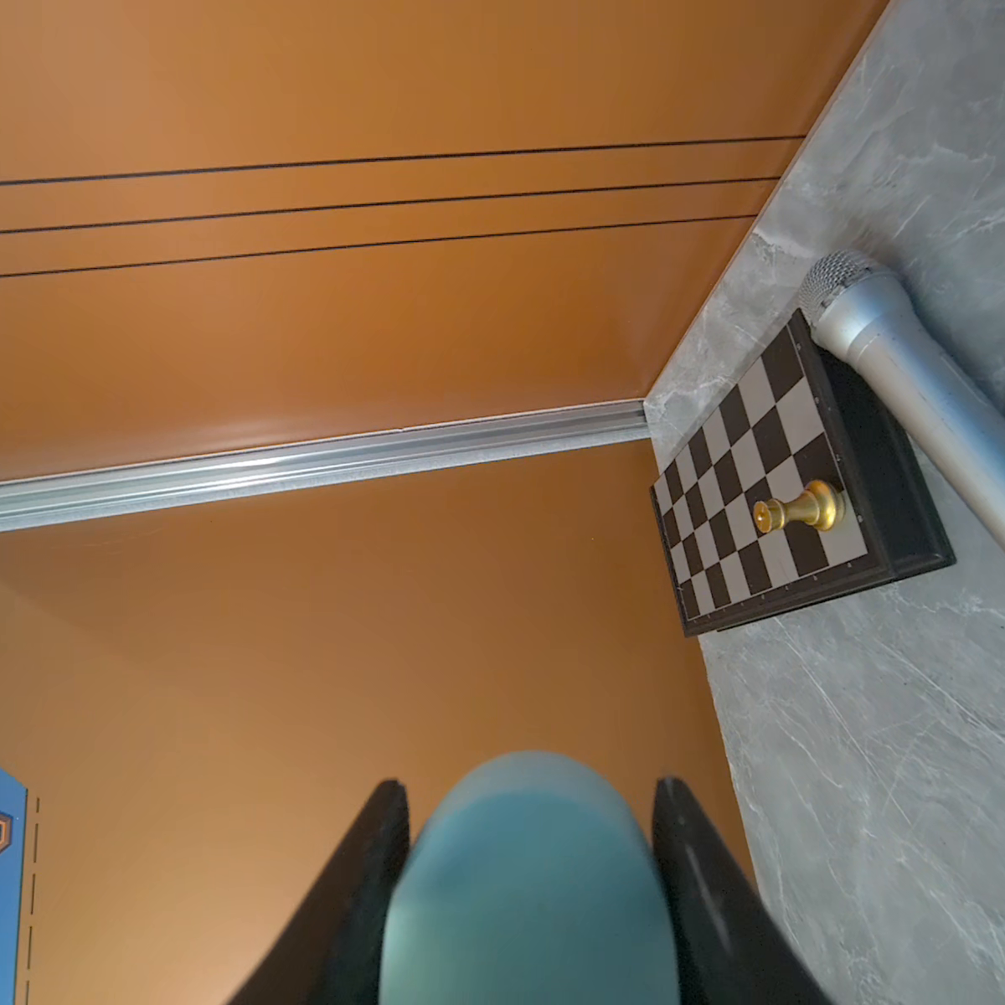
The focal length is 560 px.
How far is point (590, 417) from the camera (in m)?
0.774
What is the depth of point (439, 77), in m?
0.322
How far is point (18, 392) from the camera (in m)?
0.513
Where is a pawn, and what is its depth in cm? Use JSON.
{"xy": [799, 508], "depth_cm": 33.4}
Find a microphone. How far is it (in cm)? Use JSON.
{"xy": [965, 451], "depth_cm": 25.7}
